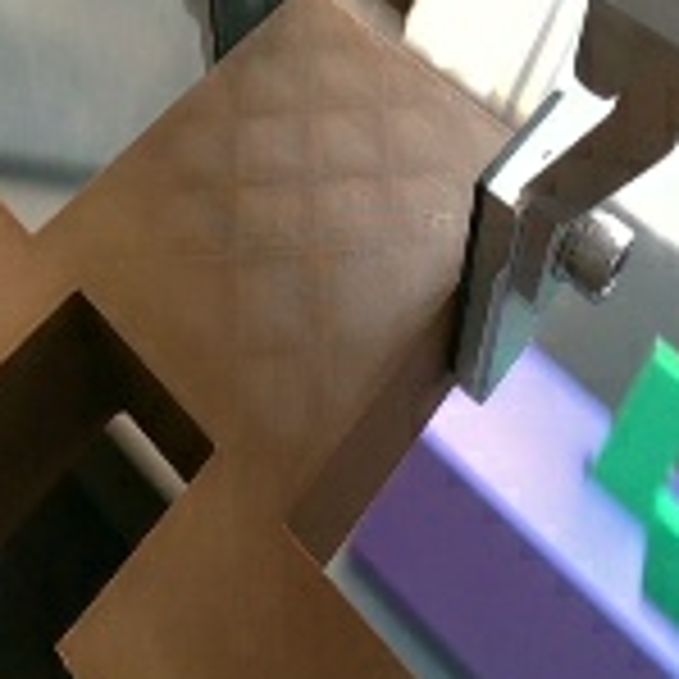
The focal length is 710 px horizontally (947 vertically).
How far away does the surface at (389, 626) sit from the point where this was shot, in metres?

0.270 metres

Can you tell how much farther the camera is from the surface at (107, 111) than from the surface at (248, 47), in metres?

0.294 metres

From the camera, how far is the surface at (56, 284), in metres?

0.117 metres

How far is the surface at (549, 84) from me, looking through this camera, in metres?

0.612 metres

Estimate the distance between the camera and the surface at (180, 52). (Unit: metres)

0.518 metres

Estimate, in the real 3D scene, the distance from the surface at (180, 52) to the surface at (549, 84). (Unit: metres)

0.308 metres

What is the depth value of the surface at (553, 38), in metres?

0.607 metres

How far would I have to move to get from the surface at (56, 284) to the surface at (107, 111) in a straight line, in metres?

0.347 metres

